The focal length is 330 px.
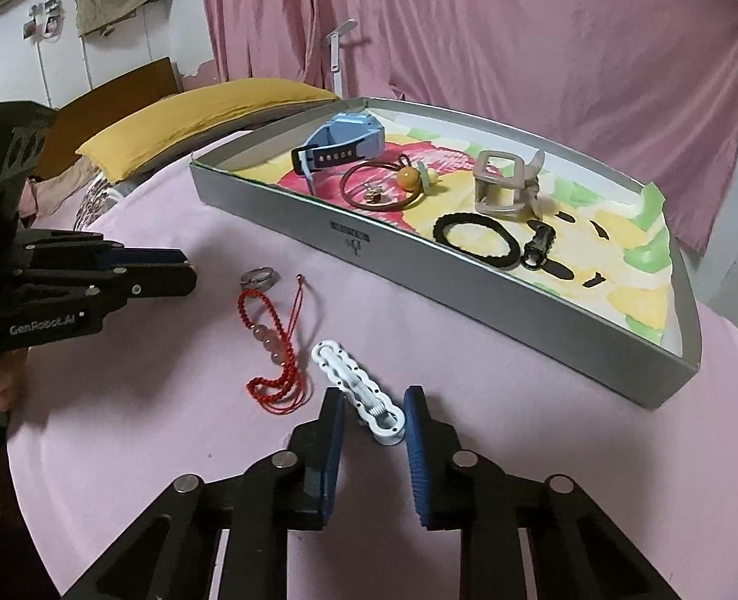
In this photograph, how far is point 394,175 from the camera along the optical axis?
0.812 feet

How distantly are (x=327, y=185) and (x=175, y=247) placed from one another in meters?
0.120

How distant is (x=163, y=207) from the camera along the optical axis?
0.246m

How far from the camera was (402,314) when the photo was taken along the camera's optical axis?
156 mm

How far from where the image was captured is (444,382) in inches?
5.18

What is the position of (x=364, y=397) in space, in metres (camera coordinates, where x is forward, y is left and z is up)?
(0.122, 0.002, -0.037)

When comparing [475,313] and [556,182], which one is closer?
[475,313]

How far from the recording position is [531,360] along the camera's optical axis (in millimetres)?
136

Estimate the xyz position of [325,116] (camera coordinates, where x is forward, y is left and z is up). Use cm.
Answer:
(31.7, 4.8, 20.3)

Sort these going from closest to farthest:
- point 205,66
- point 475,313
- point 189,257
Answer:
point 475,313 → point 189,257 → point 205,66

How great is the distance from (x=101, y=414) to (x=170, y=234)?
0.477 feet

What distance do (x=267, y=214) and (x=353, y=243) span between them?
6.7 cm

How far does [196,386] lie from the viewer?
13.1cm

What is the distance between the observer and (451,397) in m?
0.127

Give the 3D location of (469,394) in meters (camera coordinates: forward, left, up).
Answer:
(0.127, -0.042, -0.039)

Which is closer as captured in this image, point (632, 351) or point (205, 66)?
point (632, 351)

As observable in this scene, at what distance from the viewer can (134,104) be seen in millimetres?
1595

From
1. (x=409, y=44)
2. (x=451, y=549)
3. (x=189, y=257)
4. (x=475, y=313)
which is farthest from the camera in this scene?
(x=409, y=44)

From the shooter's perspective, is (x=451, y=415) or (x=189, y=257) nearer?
(x=451, y=415)

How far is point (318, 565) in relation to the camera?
3.28 inches

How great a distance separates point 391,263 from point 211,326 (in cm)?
9.6

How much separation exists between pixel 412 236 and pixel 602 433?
0.124 metres

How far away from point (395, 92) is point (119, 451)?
1365 millimetres
